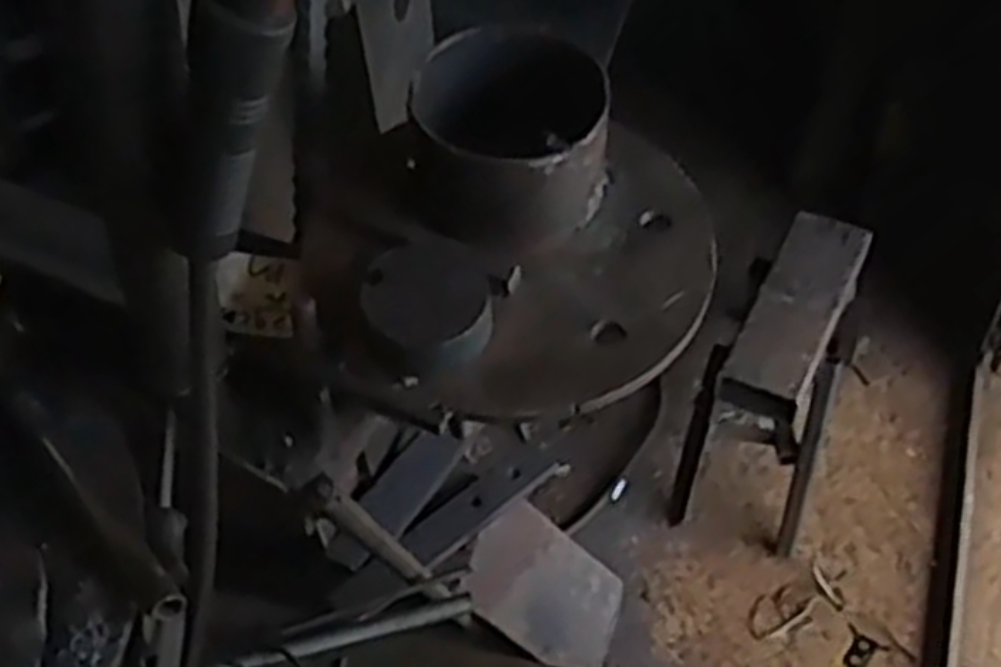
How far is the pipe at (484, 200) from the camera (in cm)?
65.3
